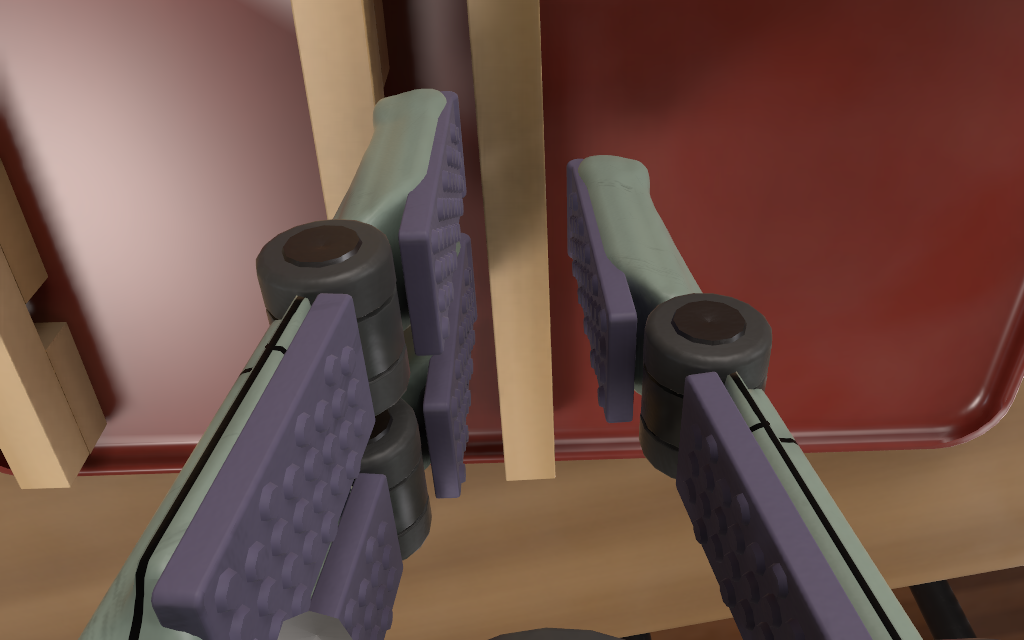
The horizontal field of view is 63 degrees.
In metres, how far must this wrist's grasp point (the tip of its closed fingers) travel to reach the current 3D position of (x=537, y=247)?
0.033

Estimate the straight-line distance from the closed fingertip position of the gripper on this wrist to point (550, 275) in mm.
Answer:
65

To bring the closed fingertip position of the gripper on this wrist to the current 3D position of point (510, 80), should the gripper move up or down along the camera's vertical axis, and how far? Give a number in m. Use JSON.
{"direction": "up", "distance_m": 0.032}

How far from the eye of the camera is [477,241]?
0.191 m

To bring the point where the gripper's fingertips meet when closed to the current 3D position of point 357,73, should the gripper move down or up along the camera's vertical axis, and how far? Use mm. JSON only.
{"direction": "up", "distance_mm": 33}

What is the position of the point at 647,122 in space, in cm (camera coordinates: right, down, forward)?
(2.9, -4.2, 17.5)

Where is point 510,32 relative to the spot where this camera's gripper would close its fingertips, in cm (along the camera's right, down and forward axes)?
(-0.2, -3.9, 0.8)

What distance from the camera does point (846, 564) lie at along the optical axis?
71mm

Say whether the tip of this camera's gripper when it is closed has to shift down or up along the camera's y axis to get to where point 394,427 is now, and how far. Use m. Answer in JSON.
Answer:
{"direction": "down", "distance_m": 0.023}

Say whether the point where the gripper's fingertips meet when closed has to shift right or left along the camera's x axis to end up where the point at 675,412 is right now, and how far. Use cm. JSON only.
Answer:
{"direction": "right", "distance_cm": 1.8}

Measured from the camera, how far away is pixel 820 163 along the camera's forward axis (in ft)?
0.596

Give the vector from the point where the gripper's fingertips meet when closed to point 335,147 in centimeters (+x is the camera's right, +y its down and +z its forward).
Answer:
(-3.4, -2.2, 1.9)

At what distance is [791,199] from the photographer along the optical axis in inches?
7.34

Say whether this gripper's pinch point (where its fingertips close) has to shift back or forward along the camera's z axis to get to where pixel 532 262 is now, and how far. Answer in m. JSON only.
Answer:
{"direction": "forward", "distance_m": 0.034}

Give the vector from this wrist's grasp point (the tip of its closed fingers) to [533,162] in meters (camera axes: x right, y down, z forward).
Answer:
(0.003, -0.020, 0.022)

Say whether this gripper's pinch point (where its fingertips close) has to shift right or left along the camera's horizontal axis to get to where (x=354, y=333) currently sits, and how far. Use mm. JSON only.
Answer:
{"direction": "left", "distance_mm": 18}

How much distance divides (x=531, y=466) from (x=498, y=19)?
104 millimetres

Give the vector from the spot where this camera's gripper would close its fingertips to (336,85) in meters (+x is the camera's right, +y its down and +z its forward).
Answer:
(-0.032, -0.031, 0.013)
